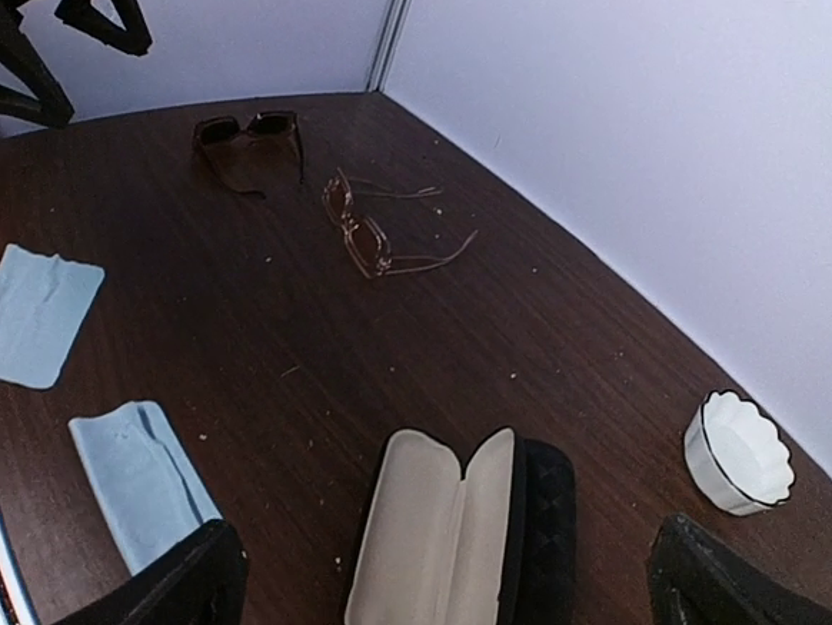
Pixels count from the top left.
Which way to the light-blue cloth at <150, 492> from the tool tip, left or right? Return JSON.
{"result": "left"}
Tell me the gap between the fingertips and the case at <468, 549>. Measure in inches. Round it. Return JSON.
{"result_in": 8}
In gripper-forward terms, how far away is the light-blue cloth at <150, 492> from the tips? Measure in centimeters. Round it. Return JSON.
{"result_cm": 11}
